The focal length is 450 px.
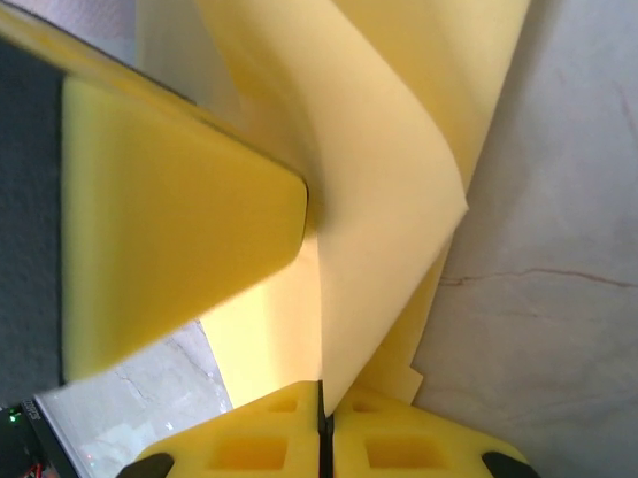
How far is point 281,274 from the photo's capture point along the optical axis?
3.62 inches

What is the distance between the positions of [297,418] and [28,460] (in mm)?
431

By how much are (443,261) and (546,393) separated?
0.022m

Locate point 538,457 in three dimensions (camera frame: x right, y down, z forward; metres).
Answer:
(0.032, 0.031, 0.064)

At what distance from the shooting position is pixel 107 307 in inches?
1.56

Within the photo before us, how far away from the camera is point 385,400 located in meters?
0.079

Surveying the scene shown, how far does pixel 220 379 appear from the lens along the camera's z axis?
0.130 meters

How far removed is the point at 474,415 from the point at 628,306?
0.030 meters

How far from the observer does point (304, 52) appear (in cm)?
7.0

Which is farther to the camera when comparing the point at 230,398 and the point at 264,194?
the point at 230,398

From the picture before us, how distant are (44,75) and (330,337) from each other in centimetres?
6.3

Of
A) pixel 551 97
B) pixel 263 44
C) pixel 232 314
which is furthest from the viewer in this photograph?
pixel 232 314

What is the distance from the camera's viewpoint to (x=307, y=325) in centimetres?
9.0

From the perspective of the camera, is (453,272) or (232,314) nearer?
(453,272)

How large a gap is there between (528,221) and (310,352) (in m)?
0.052

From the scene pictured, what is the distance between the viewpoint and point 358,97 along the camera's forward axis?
6.6cm

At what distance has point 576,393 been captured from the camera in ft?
0.191

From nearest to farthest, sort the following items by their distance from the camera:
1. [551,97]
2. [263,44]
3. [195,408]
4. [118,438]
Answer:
[551,97] < [263,44] < [195,408] < [118,438]

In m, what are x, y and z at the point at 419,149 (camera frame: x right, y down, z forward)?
(0.014, -0.012, 0.062)

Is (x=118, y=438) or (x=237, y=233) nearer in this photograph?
(x=237, y=233)

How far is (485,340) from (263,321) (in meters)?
0.052

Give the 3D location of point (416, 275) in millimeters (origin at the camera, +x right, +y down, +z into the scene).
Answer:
(15, 5, 68)

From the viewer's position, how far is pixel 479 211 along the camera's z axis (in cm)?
6.1
